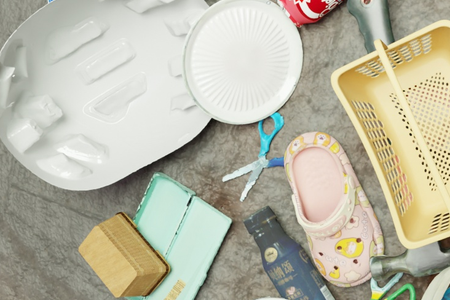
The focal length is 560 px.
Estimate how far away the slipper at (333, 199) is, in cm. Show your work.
Opposite edges: (305, 133), (361, 283)
Real span across the view ~ 19.2 cm
Apparent span = sqrt((361 - 305)**2 + (283 - 133)**2) = 160 px
Depth = focal length * real span / apparent span = 560 * 19.2 / 160 = 67.2 cm
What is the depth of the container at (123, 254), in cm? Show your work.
Opposite edges: (94, 226), (150, 293)
Real span across the view ~ 11.7 cm
Apparent span = sqrt((150 - 94)**2 + (293 - 226)**2) = 87 px
Depth = focal length * real span / apparent span = 560 * 11.7 / 87 = 75.3 cm
